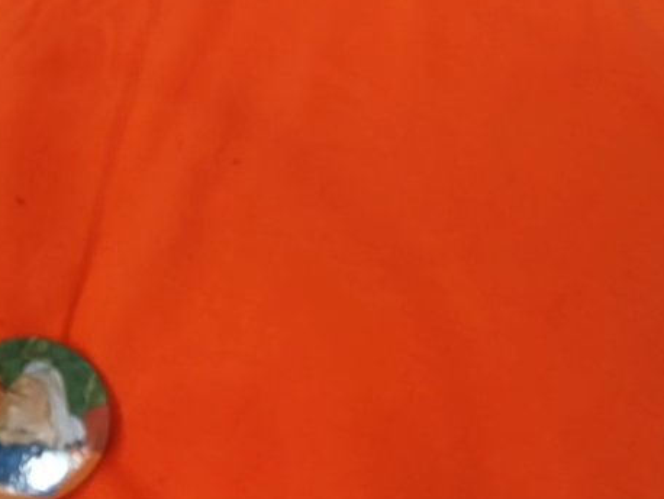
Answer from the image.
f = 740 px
Question: How far into the scene is point [386, 308], counting from the camera? No need to be exact. Say it as you would aloud.
Answer: nineteen centimetres

Question: How far into the scene is point [600, 129], counting from the camera? No need to be exact. Say it as you would aloud.
Answer: twenty-two centimetres

Question: How far into the scene is point [202, 200], counting from the camera? No need to be exact. Say it as you would aloud.
Answer: twenty centimetres

Question: How far into the scene is point [100, 271], counting from the camera? No need to be exact. Say it as you would aloud.
Answer: nineteen centimetres

Question: How far into the scene is point [306, 86], counting from the camera? No need to be exact. Say it as you would aloud.
Answer: twenty-two centimetres

